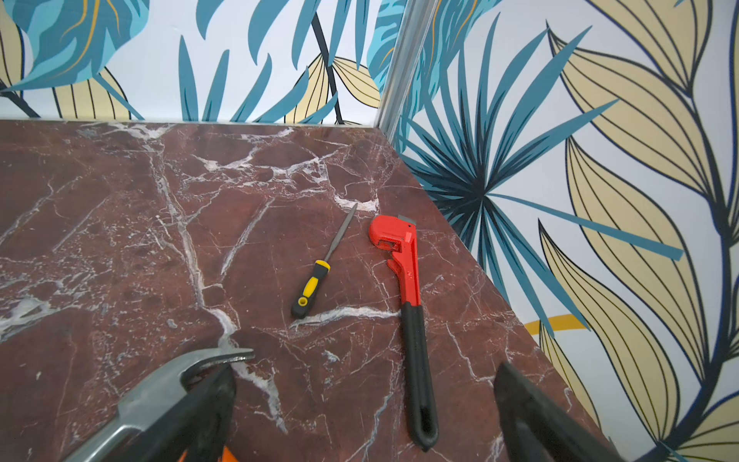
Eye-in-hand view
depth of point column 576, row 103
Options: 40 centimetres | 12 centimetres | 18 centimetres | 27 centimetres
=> 27 centimetres
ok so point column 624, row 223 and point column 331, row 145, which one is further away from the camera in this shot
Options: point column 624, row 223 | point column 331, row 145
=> point column 331, row 145
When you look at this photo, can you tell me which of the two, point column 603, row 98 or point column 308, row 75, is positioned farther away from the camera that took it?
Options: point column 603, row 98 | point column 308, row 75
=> point column 308, row 75
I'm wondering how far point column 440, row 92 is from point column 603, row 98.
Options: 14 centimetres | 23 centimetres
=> 23 centimetres
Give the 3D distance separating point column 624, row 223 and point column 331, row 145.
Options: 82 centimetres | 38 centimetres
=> 38 centimetres
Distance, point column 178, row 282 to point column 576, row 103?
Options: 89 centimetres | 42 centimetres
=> 42 centimetres
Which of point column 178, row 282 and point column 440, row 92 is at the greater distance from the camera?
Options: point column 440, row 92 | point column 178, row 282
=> point column 440, row 92
